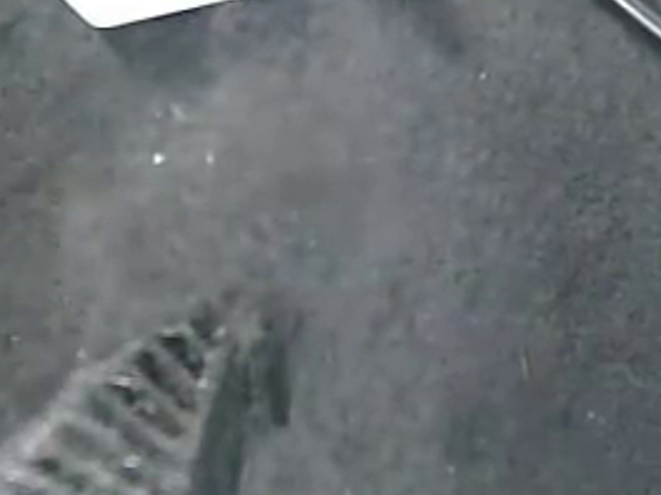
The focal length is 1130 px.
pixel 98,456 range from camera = 10.2 cm
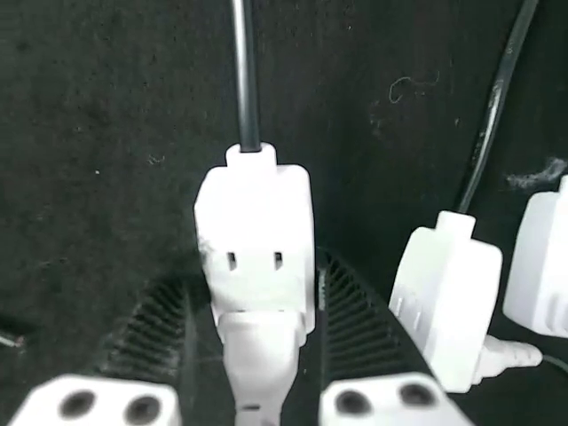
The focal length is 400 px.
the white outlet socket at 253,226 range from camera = 10.4 cm
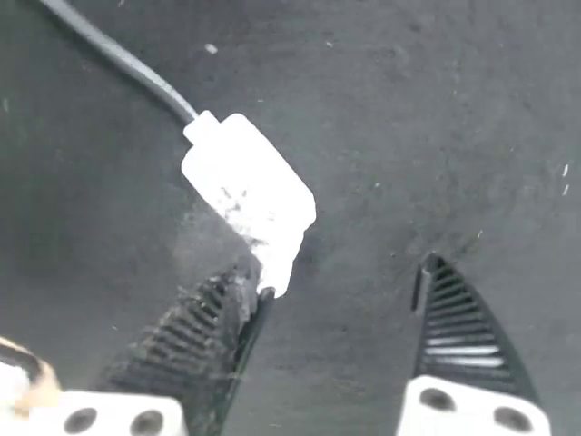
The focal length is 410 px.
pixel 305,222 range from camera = 18.1 cm
